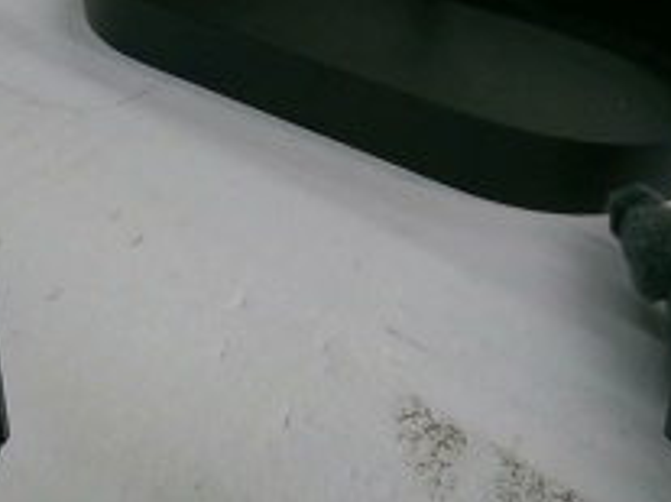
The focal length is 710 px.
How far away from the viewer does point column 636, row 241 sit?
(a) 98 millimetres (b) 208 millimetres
(b) 208 millimetres
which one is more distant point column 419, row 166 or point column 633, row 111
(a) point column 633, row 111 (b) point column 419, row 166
(a) point column 633, row 111
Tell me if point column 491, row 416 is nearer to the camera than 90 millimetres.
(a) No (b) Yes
(a) No
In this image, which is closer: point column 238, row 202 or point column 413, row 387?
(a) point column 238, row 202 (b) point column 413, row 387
(b) point column 413, row 387
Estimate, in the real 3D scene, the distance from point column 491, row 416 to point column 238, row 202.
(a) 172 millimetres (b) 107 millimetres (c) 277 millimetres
(b) 107 millimetres
